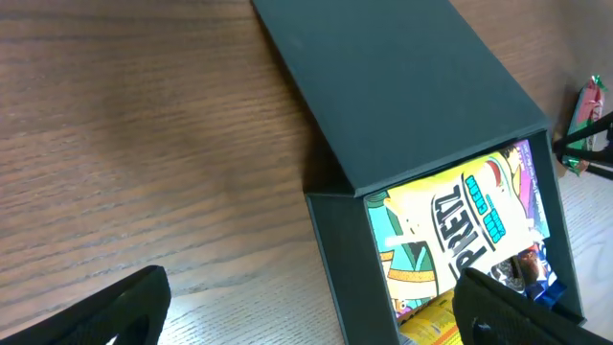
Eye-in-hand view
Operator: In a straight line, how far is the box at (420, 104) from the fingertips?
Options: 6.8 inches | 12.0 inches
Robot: 6.8 inches
